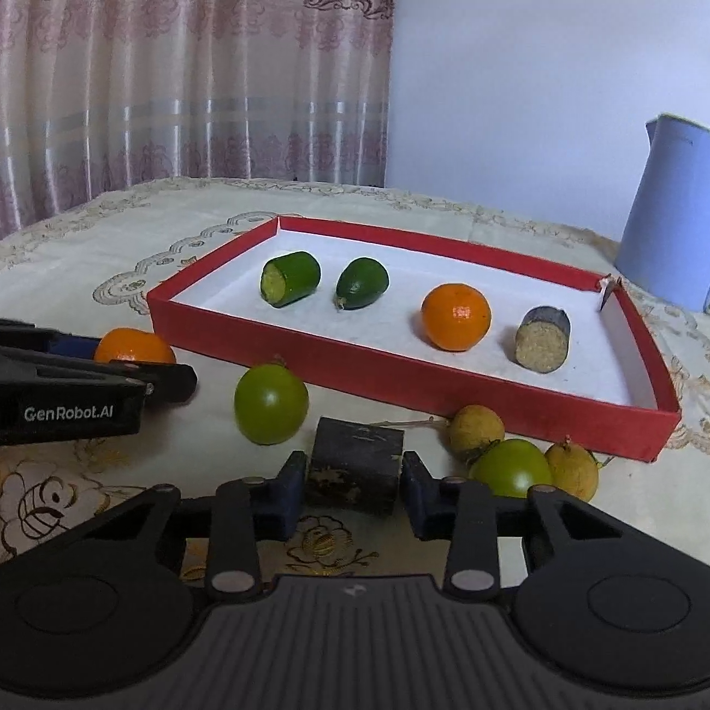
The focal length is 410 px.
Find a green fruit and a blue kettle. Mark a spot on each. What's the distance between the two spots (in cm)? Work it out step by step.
Green fruit: at (270, 400), depth ≈ 17.0 cm
Blue kettle: at (674, 250), depth ≈ 35.5 cm
Gap across the image ≈ 43.6 cm
Depth gap = 35.5 - 17.0 = 18.5 cm
Distance = √(gap across the image² + depth gap²) = √(43.6² + 18.5²) = 47.4 cm
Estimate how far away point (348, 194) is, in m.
0.594
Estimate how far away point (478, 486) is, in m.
0.090
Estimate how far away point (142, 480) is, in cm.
15.5
